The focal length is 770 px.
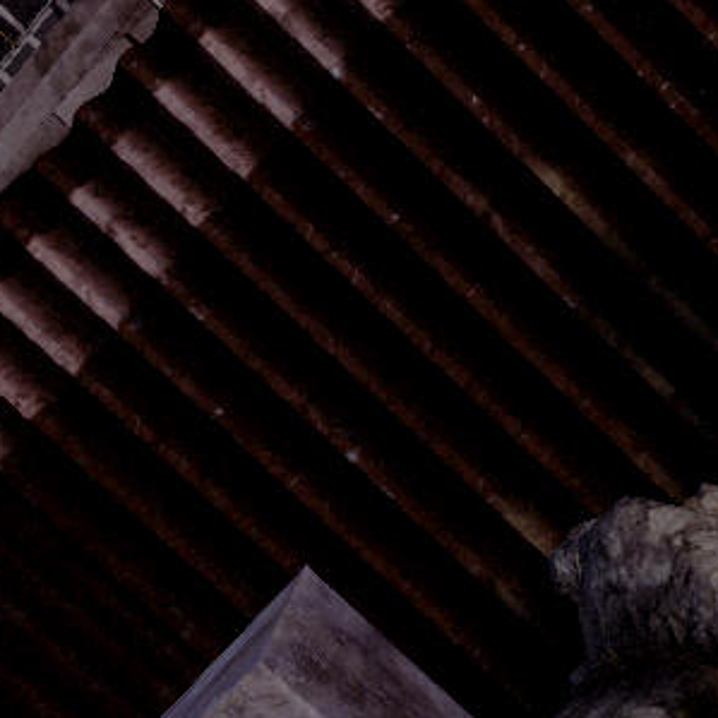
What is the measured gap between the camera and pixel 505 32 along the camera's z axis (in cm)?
585

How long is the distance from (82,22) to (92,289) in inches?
185

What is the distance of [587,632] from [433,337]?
96.6 inches

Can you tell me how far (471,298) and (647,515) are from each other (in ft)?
7.47

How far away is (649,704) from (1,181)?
8841 millimetres

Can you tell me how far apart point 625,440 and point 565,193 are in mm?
1910

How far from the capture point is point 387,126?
5913 millimetres

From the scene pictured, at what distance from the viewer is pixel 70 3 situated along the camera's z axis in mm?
9439

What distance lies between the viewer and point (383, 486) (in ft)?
19.4

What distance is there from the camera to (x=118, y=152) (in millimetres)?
6054

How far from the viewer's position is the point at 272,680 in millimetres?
1282

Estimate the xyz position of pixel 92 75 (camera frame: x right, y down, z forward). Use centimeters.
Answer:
(-213, -221, 663)

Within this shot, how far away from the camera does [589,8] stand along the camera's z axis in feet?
19.1

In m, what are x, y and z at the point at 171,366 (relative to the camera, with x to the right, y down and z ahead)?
(-1.43, 0.10, 6.04)

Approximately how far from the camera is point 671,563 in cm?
388

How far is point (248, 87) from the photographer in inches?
236

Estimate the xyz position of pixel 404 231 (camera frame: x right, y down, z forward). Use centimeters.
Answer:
(36, -90, 591)
